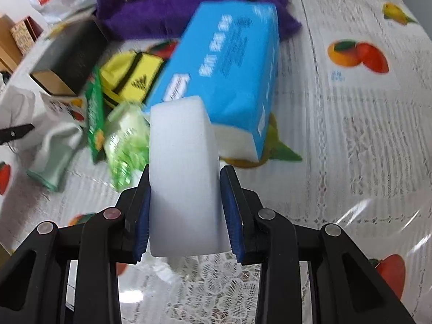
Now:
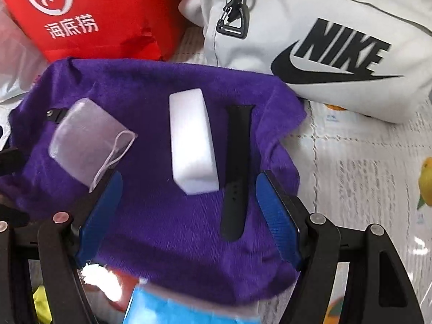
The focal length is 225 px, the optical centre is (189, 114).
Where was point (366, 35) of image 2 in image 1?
out of view
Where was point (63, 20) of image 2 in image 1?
out of view
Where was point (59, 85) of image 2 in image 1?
out of view
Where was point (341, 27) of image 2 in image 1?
out of view
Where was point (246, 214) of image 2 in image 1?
hidden
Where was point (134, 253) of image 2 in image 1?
hidden
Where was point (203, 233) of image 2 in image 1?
hidden
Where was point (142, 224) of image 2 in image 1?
hidden
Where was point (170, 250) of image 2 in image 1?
hidden
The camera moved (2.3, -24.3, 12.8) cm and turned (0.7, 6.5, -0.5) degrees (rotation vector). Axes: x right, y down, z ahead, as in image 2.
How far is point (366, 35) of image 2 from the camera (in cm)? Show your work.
Same point in image 1: out of view, so can't triangulate
Depth ≈ 14.5 cm
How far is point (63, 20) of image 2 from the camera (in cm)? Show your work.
Same point in image 1: out of view, so can't triangulate
Depth ≈ 23.7 cm
